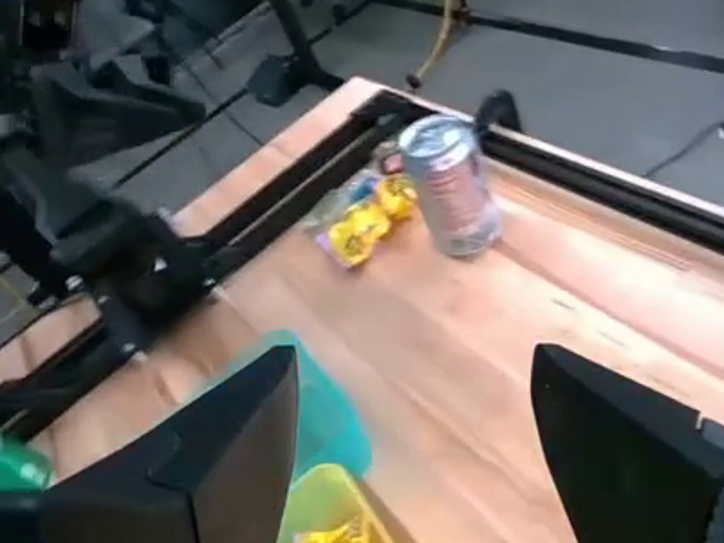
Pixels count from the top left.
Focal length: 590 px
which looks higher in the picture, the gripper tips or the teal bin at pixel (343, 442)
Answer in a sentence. In the picture, the gripper tips appear higher than the teal bin at pixel (343, 442).
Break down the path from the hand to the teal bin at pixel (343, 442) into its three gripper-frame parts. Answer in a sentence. In the tool frame, the teal bin is offset from the fingertips by 29mm to the left, 208mm down and 253mm forward.
